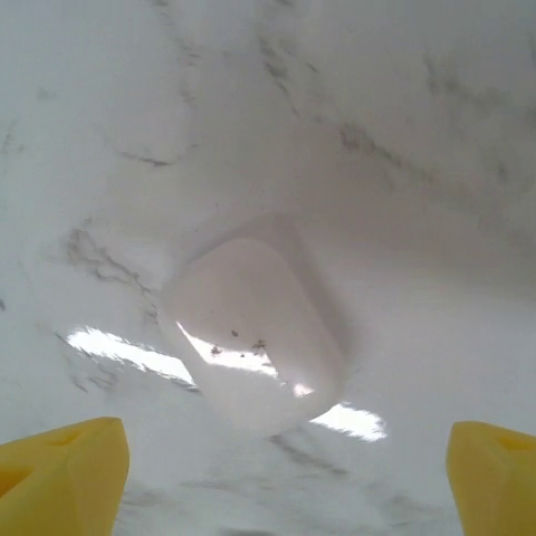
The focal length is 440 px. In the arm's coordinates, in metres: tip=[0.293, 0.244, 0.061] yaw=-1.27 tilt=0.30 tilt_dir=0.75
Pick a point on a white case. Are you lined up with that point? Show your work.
White case: pixel (257, 335)
Going straight down, the gripper lands at: (305, 366)
Offset right in the image: about -0.014 m
Offset up in the image: about 0.010 m
Image right, in the arm's axes = (cos(yaw), sin(yaw)) = (cos(-1.27), sin(-1.27)) = (0.296, -0.955)
Image up, in the arm's axes = (-sin(yaw), cos(yaw)) = (0.955, 0.296)
Move = offset right * image right + offset up * image up = -0.014 * (0.296, -0.955) + 0.010 * (0.955, 0.296) = (0.005, 0.016) m
Target = tip + move = (0.293, 0.244) + (0.005, 0.016) = (0.298, 0.260) m
Length of the move = sqrt(0.005^2 + 0.016^2) = 0.017 m
Lined up (within 0.02 m)? 0.017 < 0.02, so yes
